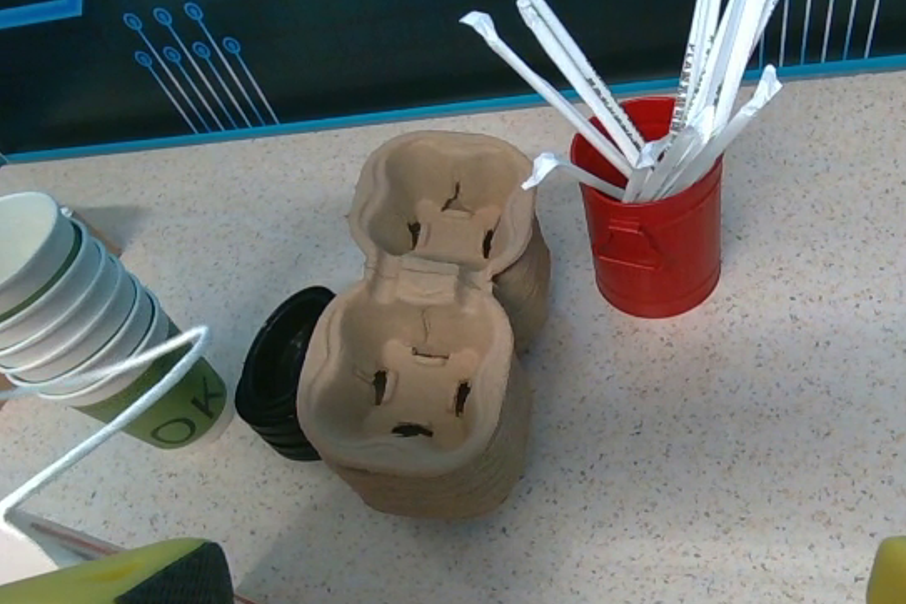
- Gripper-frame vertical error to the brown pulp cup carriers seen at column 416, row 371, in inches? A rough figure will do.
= 5 down
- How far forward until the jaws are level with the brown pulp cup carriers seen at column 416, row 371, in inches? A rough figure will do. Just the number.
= 10
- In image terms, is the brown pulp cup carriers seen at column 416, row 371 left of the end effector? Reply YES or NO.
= YES
